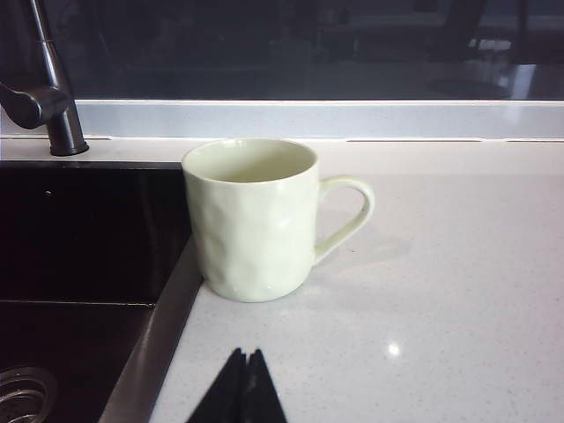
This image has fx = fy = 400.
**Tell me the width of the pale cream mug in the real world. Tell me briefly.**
Roughly 125 millimeters.

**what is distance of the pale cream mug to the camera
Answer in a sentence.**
The pale cream mug sits about 244 millimeters away.

